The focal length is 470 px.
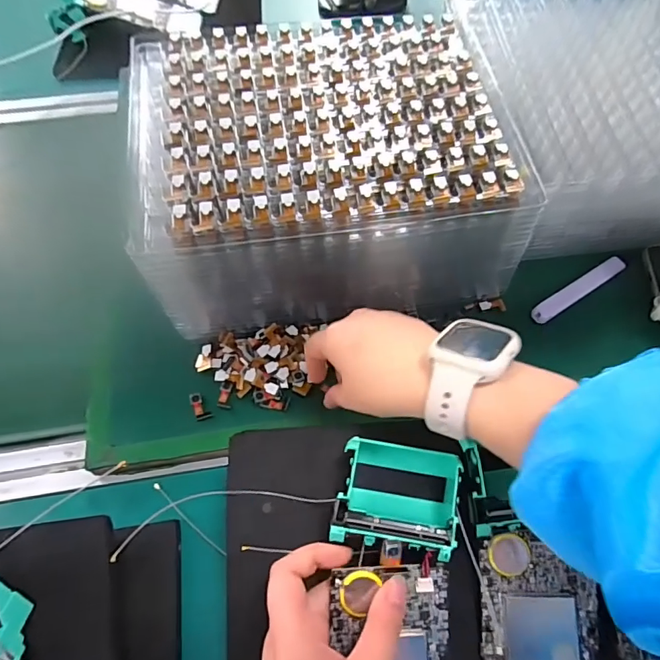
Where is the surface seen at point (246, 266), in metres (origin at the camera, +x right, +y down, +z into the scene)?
(-0.069, -0.051, 0.417)

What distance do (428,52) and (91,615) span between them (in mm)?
472

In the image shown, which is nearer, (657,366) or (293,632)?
(657,366)

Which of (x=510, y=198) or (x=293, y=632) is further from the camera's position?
(x=510, y=198)

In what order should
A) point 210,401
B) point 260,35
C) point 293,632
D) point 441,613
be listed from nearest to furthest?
point 293,632 → point 441,613 → point 210,401 → point 260,35

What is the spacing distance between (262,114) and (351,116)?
0.066 m

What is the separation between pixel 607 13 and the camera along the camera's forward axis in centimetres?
50.1

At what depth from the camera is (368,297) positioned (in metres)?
0.412

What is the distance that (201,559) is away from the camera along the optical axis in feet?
1.132

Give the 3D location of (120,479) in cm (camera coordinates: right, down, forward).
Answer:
(-16.5, 12.1, 37.4)

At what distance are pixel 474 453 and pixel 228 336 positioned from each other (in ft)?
0.740

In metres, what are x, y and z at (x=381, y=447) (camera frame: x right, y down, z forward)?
(0.033, 0.076, 0.288)

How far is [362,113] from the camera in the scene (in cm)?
37.8

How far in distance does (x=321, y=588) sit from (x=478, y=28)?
1.703 feet

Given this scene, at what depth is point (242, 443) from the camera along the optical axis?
306 millimetres

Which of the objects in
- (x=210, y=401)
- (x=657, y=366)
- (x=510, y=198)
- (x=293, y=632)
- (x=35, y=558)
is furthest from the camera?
(x=210, y=401)

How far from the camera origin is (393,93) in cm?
38.8

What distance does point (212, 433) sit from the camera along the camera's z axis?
369mm

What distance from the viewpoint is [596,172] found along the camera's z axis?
1.287ft

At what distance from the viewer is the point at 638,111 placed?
0.438 metres

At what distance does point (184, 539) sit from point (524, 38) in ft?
1.803

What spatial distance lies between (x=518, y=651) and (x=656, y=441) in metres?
0.155

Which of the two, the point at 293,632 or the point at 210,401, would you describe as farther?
the point at 210,401
